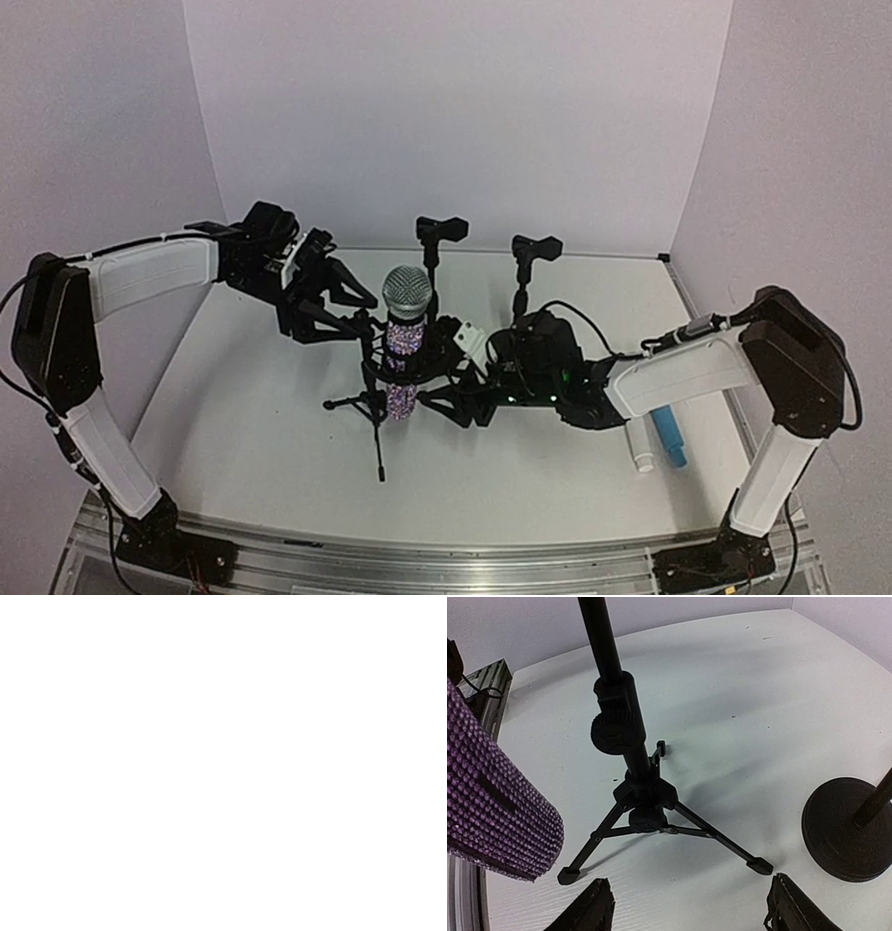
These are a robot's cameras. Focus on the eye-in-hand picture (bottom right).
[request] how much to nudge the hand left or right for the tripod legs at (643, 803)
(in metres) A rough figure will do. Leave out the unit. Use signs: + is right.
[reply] -0.03
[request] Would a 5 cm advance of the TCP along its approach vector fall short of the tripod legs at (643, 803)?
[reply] Yes.
